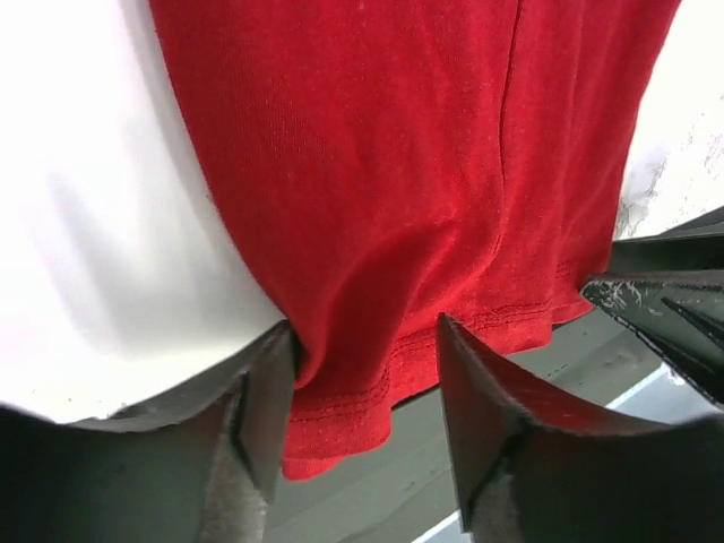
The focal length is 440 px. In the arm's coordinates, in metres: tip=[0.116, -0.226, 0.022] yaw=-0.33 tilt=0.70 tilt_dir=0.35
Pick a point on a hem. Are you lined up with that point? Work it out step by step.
Hem: at (373, 386)
Where the gripper would land if lowered vertically: (363, 328)
Error right in the image ≈ -0.001 m
Error up in the image ≈ -0.018 m
Image right, in the arm's axes = (cos(yaw), sin(yaw)) = (cos(-0.33), sin(-0.33)) = (0.946, -0.324)
Image up, in the arm's axes = (-sin(yaw), cos(yaw)) = (0.324, 0.946)
Move = error right * image right + error up * image up = -0.001 * (0.946, -0.324) + (-0.018) * (0.324, 0.946) = (-0.007, -0.017) m
New position = tip + move = (0.116, -0.226) + (-0.007, -0.017) = (0.109, -0.243) m
Distance to move = sqrt((-0.007)^2 + (-0.017)^2) = 0.018 m
Lined up (within 0.02 m)? 0.018 < 0.02, so yes
